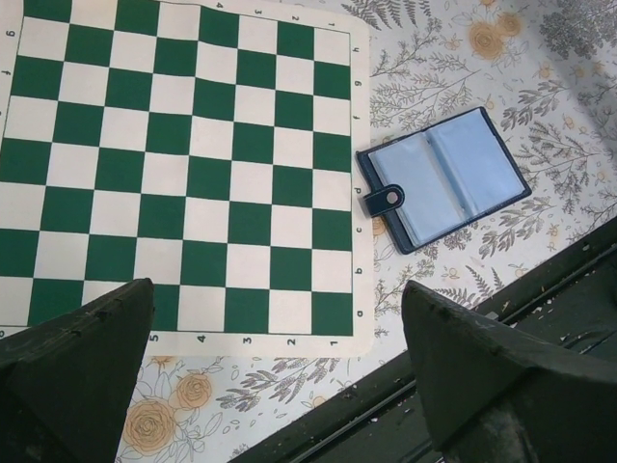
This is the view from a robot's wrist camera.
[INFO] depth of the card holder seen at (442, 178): 15.9 in.
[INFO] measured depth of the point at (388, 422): 14.0 in.
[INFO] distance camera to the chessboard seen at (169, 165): 13.6 in.
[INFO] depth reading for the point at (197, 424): 12.4 in.
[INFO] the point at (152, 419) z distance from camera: 12.1 in.
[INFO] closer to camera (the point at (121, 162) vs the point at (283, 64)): The point at (121, 162).
